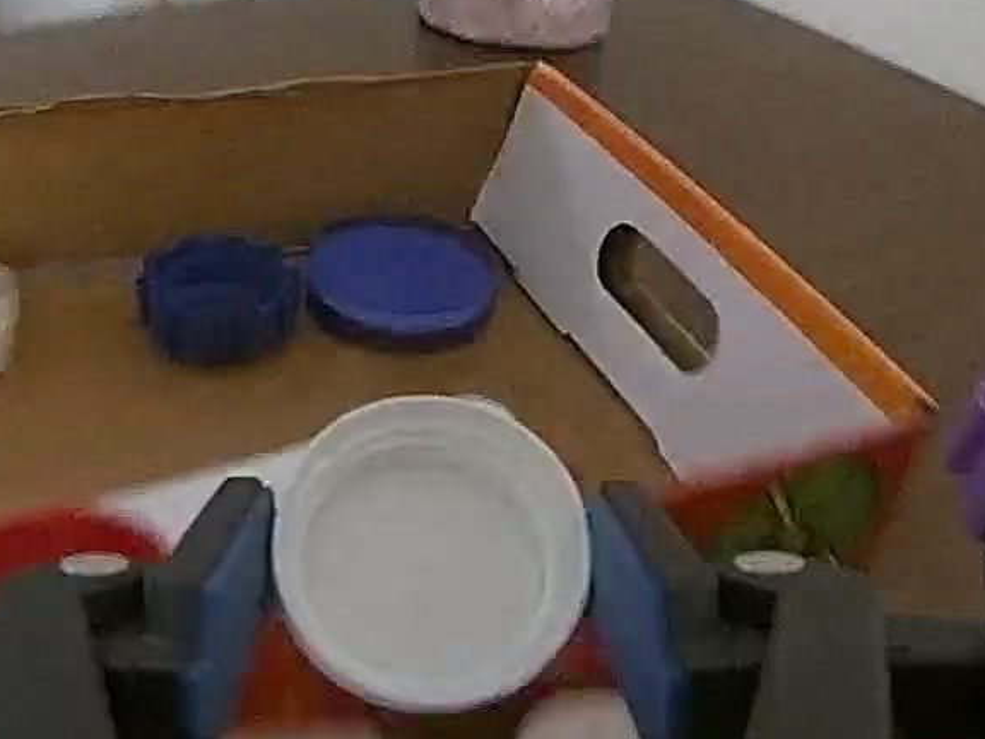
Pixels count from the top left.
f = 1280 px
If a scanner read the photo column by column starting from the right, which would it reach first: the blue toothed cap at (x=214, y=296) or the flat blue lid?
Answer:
the flat blue lid
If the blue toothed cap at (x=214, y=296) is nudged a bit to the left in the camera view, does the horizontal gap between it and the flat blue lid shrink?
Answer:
no
